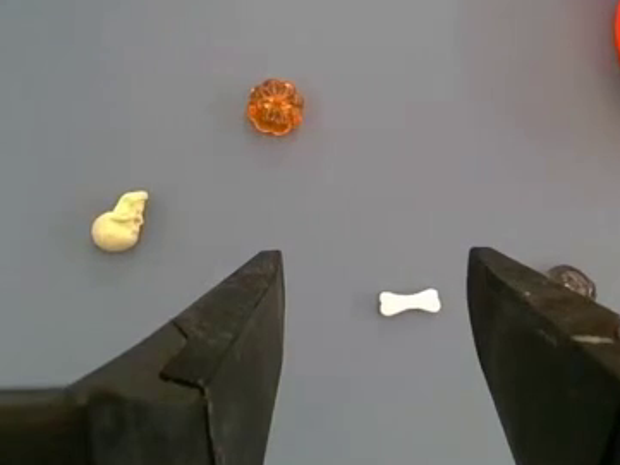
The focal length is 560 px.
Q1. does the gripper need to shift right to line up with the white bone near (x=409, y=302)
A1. yes

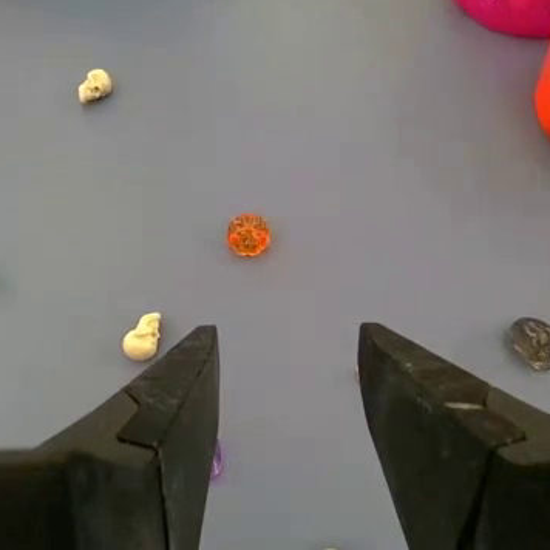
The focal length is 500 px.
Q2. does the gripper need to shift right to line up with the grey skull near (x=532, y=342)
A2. yes

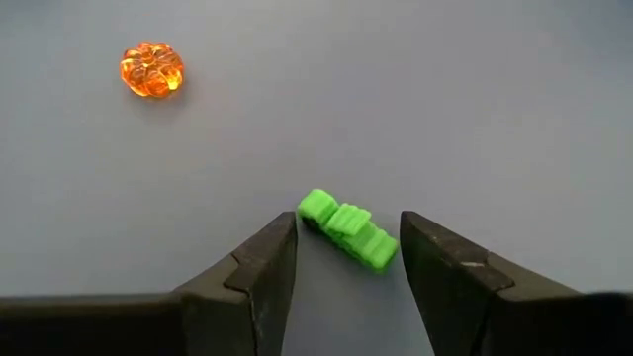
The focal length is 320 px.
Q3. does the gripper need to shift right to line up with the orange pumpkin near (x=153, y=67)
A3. no

